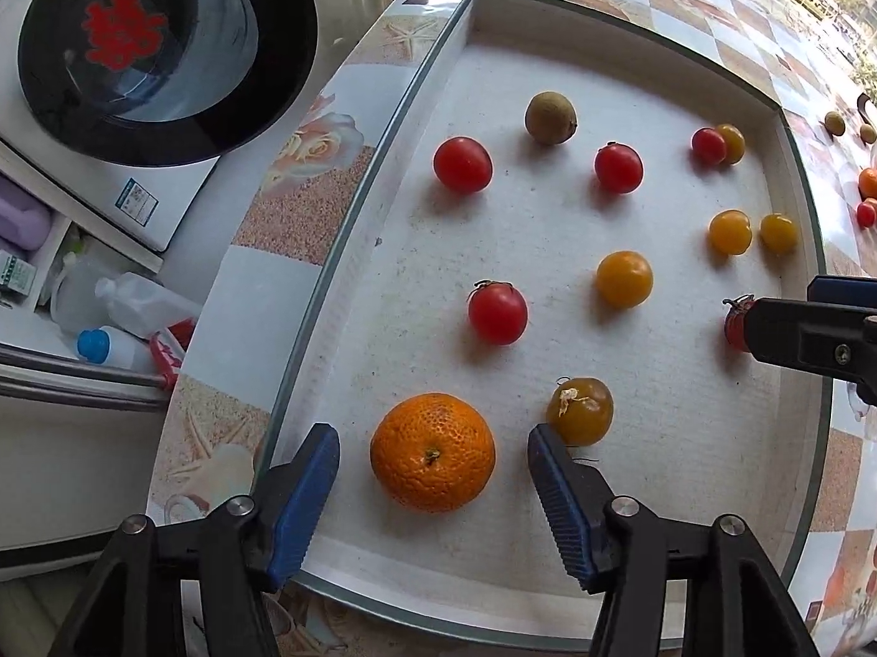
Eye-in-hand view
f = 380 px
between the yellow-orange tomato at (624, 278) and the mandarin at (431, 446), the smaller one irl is the yellow-orange tomato.
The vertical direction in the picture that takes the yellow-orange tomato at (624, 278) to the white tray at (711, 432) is down.
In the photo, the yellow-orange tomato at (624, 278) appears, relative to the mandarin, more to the right.
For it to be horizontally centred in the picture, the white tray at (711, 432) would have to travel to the left.
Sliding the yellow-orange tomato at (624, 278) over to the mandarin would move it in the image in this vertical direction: down.
